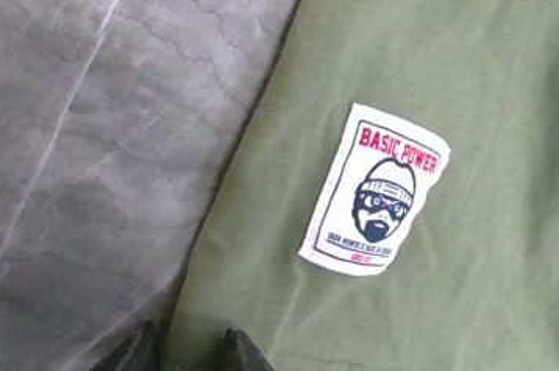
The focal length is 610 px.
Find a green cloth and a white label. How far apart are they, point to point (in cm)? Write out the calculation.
Green cloth: at (531, 25), depth ≈ 16.6 cm
White label: at (389, 161), depth ≈ 15.9 cm
Difference in the image plane ≈ 5.7 cm
Depth difference = 16.6 - 15.9 = 0.7 cm
Distance = √(difference in the image plane² + depth difference²) = √(5.7² + 0.7²) = 5.7 cm
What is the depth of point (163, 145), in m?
0.132
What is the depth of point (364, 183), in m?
0.158
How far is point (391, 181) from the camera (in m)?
0.162
